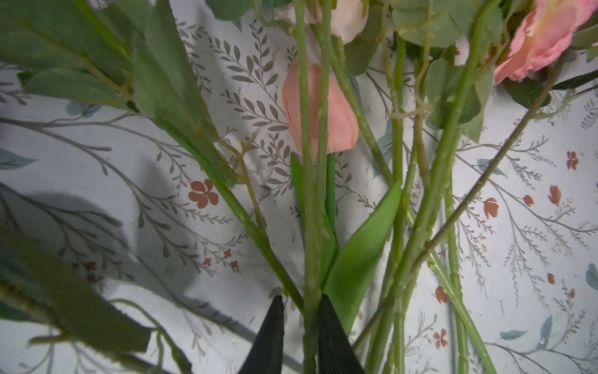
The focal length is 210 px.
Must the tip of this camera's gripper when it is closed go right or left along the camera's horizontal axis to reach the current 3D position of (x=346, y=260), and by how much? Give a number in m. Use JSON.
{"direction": "right", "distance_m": 0.024}

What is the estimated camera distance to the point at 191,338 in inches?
4.06

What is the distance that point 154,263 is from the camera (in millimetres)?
102

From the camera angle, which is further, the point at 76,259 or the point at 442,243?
the point at 442,243

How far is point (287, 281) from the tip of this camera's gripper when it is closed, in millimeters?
15

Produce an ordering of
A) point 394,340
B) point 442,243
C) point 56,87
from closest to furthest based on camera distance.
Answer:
point 56,87
point 394,340
point 442,243

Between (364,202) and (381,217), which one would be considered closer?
(381,217)

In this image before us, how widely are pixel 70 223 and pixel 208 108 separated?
0.260 feet

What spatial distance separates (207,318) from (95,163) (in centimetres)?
8.8

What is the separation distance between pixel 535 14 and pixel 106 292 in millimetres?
271

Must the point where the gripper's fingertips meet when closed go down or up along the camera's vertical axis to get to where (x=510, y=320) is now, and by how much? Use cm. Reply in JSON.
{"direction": "down", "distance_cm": 4.2}

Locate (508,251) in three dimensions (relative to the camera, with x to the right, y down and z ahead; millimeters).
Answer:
(160, 46, 160)

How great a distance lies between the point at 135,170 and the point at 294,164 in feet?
0.261

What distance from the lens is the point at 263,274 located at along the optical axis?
0.374ft

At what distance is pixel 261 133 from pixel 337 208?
61 millimetres

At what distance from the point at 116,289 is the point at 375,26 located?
0.177m

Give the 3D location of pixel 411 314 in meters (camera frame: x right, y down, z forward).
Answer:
(0.072, 0.076, 0.135)

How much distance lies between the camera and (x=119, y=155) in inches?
3.99

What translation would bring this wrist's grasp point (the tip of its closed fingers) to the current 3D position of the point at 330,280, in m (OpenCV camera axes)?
(0.017, -0.007, 0.011)

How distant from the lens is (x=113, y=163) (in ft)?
0.330

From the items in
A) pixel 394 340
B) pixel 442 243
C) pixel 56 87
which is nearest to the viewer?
pixel 56 87

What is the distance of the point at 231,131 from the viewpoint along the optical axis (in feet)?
0.377

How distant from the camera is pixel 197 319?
0.104 metres

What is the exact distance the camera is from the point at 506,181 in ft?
0.540

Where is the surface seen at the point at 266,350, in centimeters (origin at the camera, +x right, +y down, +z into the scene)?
(-1.0, 4.7, 6.4)

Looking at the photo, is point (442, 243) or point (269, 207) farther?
point (442, 243)

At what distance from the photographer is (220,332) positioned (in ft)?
0.349
